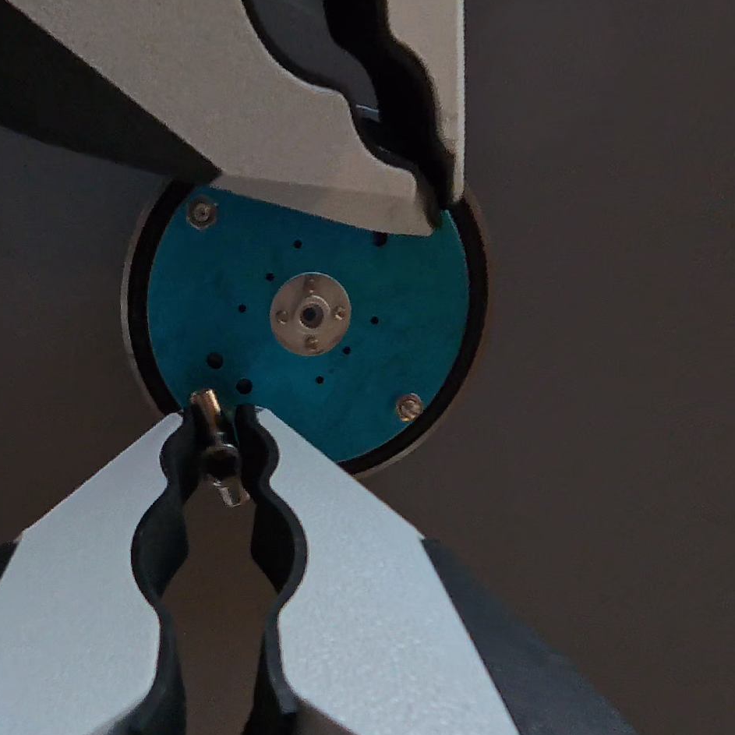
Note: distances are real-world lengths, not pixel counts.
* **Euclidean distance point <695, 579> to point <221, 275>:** 19.2 cm
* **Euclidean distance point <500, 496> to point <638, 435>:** 4.6 cm
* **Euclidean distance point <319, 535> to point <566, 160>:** 14.3 cm
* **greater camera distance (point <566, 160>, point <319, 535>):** point <566, 160>
